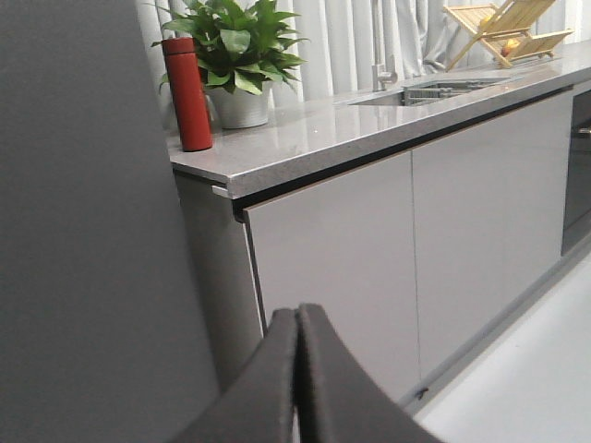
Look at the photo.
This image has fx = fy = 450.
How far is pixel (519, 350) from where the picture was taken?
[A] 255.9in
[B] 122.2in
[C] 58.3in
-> [C]
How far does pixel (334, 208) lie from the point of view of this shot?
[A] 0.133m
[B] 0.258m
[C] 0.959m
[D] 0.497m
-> [C]
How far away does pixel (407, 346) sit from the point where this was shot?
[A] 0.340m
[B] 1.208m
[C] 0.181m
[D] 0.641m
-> [B]
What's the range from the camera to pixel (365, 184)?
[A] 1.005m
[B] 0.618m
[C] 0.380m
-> [A]
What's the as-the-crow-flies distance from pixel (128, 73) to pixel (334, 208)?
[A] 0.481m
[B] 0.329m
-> [A]
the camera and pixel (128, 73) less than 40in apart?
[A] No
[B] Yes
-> [B]
